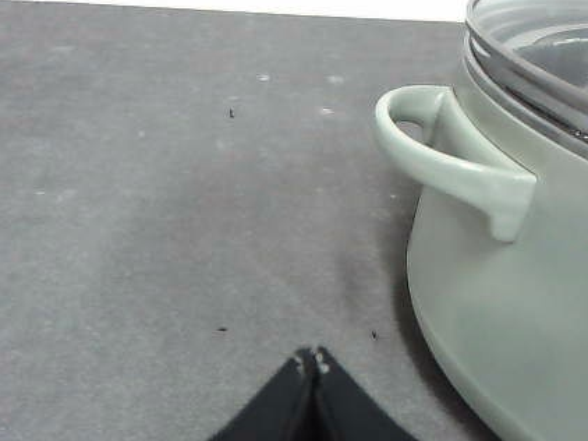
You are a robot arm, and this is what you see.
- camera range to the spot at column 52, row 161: 42.9 cm
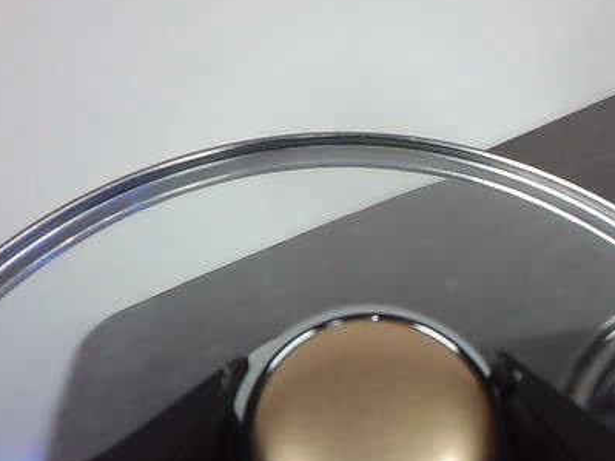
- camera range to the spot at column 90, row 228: 19.1 cm
